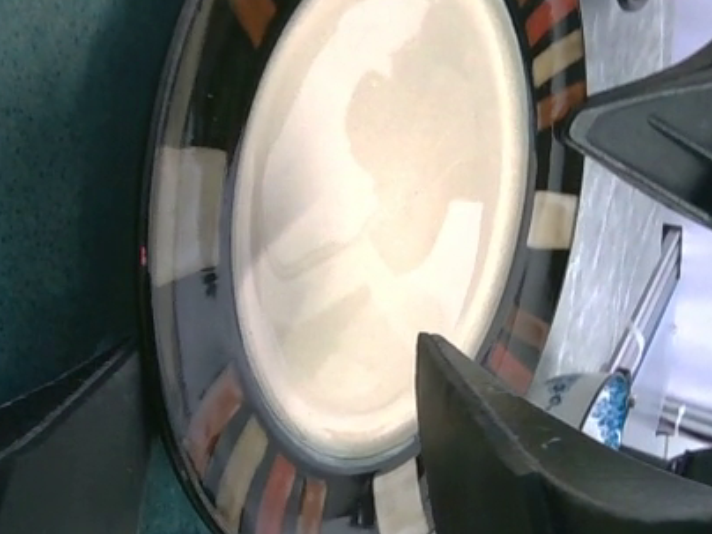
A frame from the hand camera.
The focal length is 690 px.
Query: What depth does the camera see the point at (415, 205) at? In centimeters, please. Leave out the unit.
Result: 23.7
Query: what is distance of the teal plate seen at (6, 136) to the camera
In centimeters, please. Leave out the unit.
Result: 12.8
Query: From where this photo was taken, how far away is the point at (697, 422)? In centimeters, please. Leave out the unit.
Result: 89.5
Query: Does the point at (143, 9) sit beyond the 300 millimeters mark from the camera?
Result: no
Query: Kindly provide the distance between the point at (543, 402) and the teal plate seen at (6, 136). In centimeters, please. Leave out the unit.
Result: 32.8
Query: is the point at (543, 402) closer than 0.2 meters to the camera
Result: no
